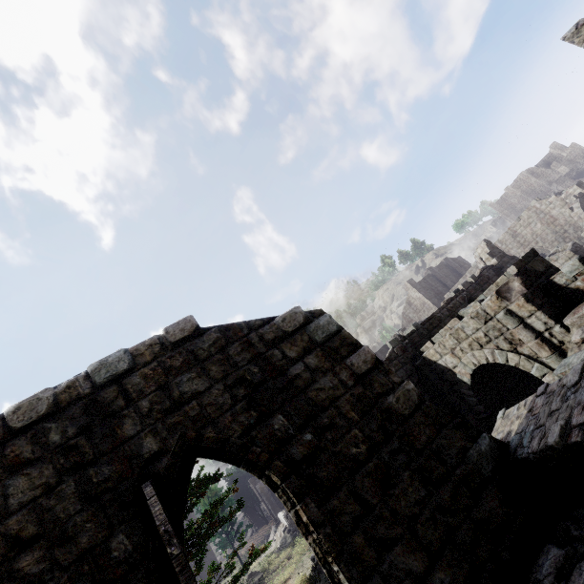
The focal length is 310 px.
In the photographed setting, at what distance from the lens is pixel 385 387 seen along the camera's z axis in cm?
545

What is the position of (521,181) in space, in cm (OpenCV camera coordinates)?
(5917, -2839, 7833)

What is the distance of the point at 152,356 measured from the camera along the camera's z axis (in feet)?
17.4

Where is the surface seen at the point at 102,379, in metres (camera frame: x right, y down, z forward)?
(-3.05, 1.41, 4.94)

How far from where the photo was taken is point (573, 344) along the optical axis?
7028 mm

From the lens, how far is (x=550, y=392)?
4815 millimetres

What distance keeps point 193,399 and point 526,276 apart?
9.18 metres

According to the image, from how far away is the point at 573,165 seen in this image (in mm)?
72536

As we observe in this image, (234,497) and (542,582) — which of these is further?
(234,497)

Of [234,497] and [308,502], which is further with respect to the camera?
[234,497]

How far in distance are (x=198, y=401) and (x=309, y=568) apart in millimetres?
17239

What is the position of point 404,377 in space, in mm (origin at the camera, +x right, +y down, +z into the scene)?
(4498, 3433, 12276)

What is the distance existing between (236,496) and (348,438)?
40082mm

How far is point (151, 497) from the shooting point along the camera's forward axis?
3.69 meters

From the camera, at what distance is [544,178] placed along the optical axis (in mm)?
75754

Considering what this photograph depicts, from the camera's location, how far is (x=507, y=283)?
8.69 m

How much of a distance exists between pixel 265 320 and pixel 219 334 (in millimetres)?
903

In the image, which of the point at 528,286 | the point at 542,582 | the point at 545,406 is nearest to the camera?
the point at 542,582

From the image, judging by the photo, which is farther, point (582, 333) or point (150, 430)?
point (582, 333)

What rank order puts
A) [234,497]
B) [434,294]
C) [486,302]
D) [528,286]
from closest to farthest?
[528,286]
[486,302]
[234,497]
[434,294]

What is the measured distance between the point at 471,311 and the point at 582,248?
16.4 metres

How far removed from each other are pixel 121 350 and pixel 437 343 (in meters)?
10.3

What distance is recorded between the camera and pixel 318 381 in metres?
5.38
